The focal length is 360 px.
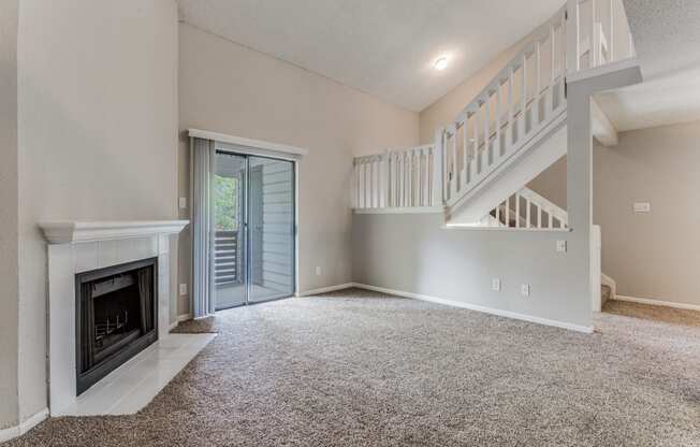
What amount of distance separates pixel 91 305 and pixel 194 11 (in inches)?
121

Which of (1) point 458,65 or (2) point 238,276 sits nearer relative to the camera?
(2) point 238,276

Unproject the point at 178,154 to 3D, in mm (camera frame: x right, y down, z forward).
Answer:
(-1774, -717, 3750)

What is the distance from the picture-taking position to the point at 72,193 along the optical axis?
7.29 feet

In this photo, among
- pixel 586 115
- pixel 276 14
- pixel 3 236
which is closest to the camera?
pixel 3 236

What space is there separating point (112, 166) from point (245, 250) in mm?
2021

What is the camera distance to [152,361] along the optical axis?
8.94ft

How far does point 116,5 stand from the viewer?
8.73 feet

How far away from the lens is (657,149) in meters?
4.66

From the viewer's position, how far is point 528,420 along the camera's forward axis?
1914 millimetres

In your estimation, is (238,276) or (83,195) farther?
(238,276)

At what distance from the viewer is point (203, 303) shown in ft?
12.7

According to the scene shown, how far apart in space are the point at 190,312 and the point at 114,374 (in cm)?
136

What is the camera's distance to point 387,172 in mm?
5133

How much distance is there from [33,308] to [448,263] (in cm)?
385

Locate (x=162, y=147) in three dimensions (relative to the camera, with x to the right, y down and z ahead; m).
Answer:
(-1.71, -0.69, 3.31)

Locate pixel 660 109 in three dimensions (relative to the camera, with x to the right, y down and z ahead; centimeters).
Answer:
(334, -123, 389)

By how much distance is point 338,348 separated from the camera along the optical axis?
9.75ft

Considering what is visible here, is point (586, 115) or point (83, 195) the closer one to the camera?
point (83, 195)

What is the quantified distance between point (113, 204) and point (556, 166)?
5.73 meters

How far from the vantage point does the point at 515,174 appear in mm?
4020

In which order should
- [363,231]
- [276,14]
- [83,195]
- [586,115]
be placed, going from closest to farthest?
[83,195], [586,115], [276,14], [363,231]

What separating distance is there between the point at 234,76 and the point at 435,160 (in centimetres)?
261
